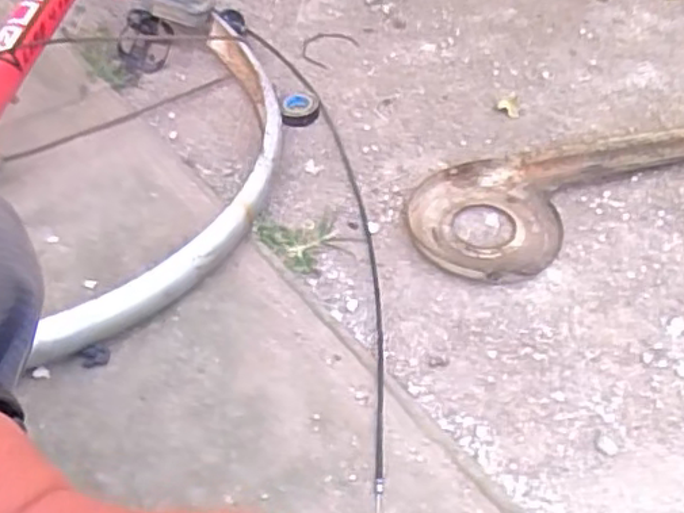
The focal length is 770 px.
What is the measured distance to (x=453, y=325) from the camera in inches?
30.26

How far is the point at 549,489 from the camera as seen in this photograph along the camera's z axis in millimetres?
656

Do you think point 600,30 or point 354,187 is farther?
point 600,30

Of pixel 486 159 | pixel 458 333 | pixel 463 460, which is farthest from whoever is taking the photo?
pixel 486 159

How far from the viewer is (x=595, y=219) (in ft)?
2.736

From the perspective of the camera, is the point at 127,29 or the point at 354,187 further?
the point at 127,29

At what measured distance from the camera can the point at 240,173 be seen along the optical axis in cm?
91.9

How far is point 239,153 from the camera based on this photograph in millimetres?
948

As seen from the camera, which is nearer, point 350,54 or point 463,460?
point 463,460

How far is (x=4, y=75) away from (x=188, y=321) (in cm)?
38.2

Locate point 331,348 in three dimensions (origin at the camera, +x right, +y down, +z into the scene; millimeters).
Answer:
(-11, 90, 757)

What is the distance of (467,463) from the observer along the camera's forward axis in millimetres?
674

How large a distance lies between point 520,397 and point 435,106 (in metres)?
0.410

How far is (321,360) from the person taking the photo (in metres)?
0.750

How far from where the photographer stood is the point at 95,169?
94.7 centimetres

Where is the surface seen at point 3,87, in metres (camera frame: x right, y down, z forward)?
(-0.399, -0.199, 0.896)

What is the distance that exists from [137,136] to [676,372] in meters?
0.693

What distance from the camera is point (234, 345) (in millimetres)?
760

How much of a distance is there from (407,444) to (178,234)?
0.339 m

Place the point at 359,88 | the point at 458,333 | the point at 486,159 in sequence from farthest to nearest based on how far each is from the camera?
the point at 359,88
the point at 486,159
the point at 458,333

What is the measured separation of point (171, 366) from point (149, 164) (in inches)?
12.39

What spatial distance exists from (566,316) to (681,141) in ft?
0.914

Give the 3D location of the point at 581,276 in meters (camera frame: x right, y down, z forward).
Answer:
(0.244, 0.020, 0.793)
